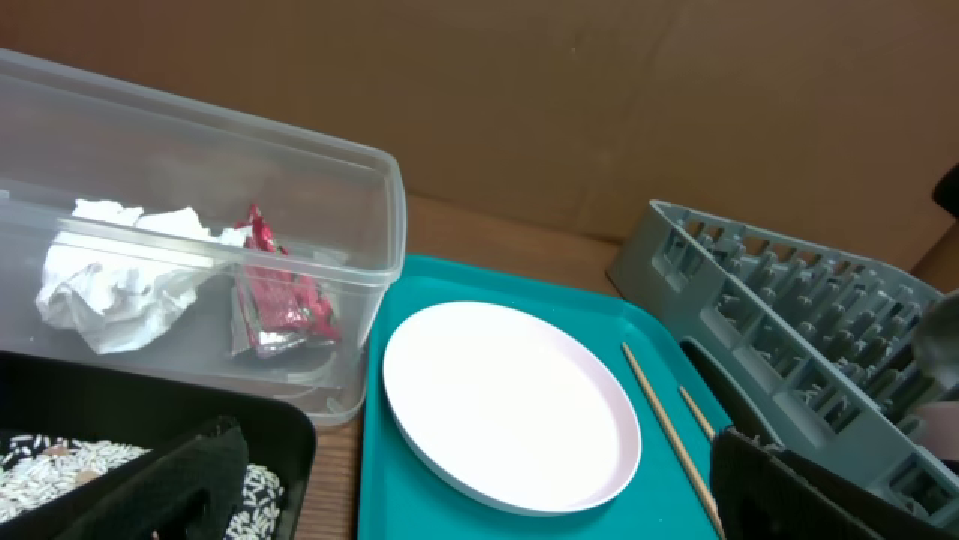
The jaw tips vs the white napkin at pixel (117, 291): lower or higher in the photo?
Lower.
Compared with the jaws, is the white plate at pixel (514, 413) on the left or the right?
Right.
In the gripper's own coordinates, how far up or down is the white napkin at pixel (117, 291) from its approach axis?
Down 4.5 centimetres.
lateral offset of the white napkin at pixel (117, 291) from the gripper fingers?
Left 18.4 centimetres.
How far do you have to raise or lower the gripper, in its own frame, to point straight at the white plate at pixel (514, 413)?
Down 16.8 centimetres.
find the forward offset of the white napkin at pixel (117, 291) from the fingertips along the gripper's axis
14.4 centimetres.
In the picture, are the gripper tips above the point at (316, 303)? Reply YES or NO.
NO.
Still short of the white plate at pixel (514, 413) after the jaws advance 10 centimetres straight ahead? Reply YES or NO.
YES.
